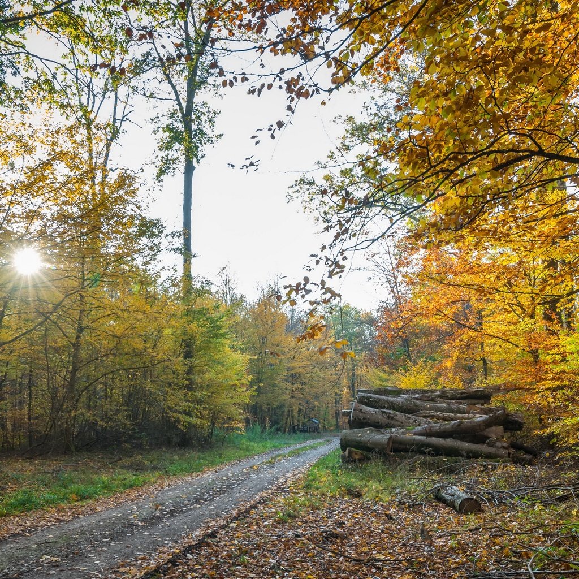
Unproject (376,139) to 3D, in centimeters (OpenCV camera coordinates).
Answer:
(86, -147, 365)

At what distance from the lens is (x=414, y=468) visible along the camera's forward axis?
10.2 meters

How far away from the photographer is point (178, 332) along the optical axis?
1628cm

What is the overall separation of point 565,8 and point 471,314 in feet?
37.7

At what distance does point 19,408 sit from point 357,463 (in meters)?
13.9

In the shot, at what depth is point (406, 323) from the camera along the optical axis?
1134cm

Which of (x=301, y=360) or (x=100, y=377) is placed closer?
(x=100, y=377)

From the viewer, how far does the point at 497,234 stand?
5.73 m

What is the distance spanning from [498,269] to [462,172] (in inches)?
242

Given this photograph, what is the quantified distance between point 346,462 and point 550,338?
6.87m

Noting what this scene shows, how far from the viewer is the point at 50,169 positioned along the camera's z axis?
29.4 feet

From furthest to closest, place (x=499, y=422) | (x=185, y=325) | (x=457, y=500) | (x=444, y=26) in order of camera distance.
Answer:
(x=185, y=325), (x=499, y=422), (x=457, y=500), (x=444, y=26)

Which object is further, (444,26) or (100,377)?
(100,377)

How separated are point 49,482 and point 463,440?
38.1 feet

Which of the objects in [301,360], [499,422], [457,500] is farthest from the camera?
[301,360]

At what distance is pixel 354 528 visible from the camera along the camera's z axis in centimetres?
605

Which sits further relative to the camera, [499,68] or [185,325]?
[185,325]

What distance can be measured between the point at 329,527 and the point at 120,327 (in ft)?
32.2

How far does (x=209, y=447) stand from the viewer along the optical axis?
1831 cm

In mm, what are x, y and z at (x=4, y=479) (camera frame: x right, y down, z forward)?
(-7326, 4881, 9578)

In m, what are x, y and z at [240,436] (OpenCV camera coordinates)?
(-3.08, 9.26, 23.41)

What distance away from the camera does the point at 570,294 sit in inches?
243

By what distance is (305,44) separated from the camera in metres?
3.15
